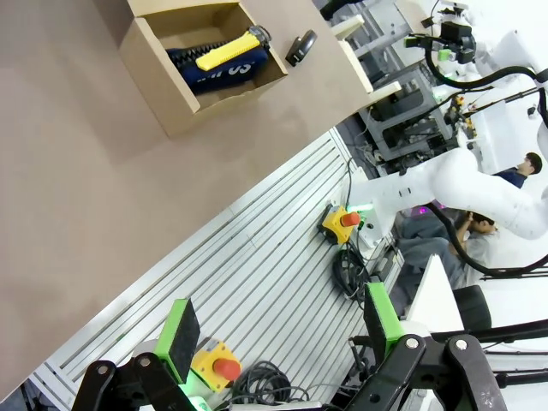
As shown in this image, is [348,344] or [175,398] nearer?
[175,398]

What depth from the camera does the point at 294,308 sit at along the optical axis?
2.444 ft

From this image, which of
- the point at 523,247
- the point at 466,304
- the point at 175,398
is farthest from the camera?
the point at 523,247

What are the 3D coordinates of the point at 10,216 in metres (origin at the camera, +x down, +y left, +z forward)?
(0.007, 0.323, 0.283)

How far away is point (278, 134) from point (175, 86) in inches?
10.95

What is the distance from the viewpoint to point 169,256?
571 mm

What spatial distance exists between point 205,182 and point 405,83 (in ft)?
7.489

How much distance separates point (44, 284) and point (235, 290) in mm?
404

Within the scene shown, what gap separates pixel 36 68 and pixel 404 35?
2396 mm

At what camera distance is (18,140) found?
0.982 ft

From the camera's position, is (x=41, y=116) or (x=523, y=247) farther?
(x=523, y=247)

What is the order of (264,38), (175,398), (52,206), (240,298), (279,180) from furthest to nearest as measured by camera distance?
(279,180), (240,298), (264,38), (52,206), (175,398)

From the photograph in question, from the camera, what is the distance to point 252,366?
62.2 cm

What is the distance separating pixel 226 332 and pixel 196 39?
589mm

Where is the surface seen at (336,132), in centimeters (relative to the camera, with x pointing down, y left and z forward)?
(-26.0, -20.5, 100.1)

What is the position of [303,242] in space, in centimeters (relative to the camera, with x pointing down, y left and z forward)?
(8.5, -7.6, 80.8)

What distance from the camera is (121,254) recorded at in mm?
378

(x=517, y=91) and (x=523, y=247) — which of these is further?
(x=523, y=247)

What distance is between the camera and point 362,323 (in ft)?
2.995

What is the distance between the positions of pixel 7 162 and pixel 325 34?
2.965ft

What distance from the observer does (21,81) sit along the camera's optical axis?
30.5 centimetres

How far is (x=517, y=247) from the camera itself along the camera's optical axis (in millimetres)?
2430

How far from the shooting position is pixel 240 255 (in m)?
0.671
